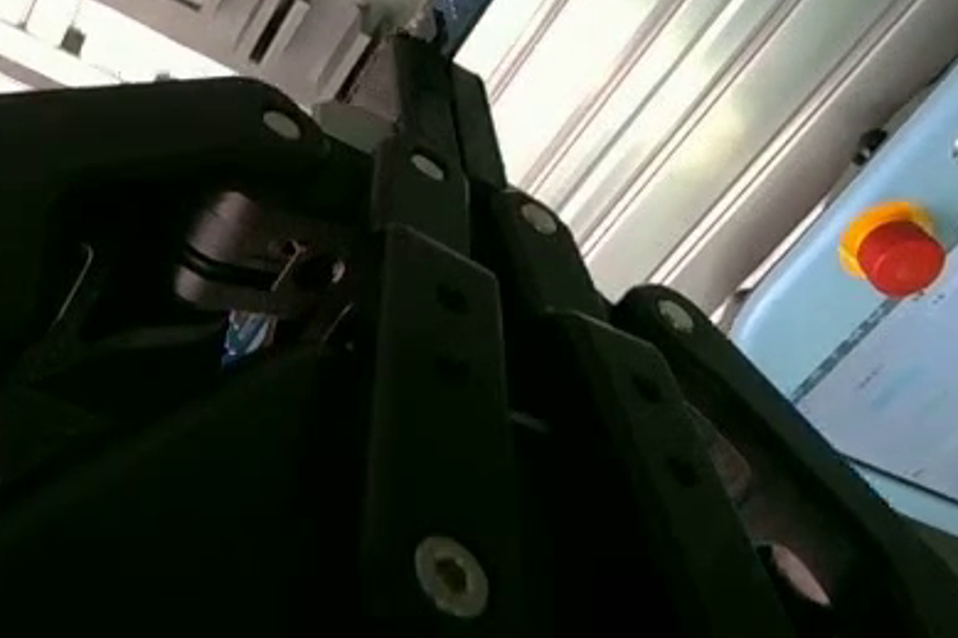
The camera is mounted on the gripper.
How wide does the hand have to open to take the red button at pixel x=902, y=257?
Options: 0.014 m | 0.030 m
0.030 m
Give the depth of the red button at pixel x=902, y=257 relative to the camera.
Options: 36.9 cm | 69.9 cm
36.9 cm
